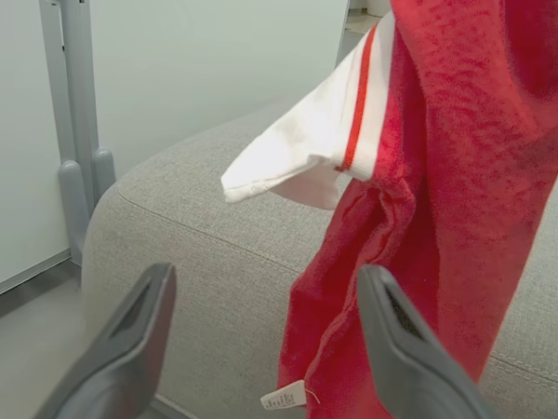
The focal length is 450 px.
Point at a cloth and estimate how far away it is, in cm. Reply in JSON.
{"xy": [441, 114], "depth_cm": 15.0}
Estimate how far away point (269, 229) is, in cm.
41.7
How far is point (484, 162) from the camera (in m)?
0.15
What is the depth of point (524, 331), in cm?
34.0
